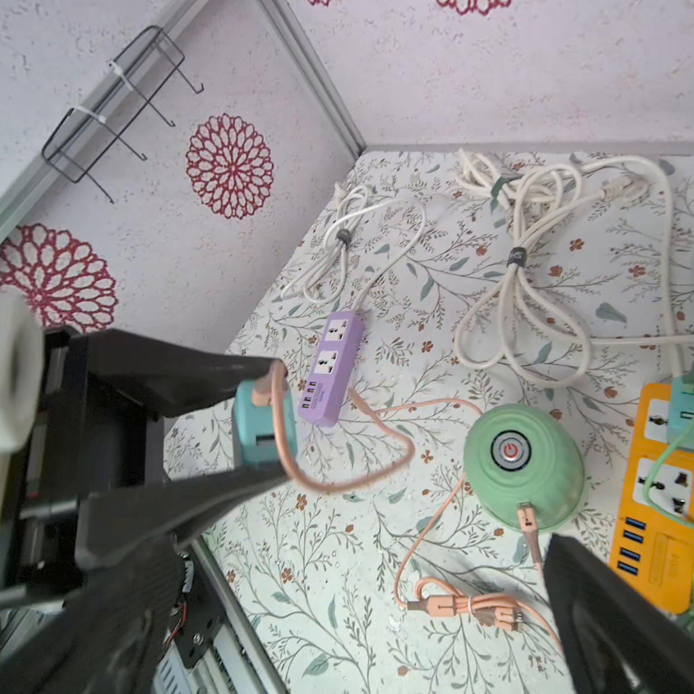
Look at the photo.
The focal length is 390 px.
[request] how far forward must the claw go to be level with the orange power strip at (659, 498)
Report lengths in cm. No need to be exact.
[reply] 16 cm
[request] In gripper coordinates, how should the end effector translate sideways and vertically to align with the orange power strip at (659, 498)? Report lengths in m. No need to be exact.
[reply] 0.23 m right and 0.15 m down
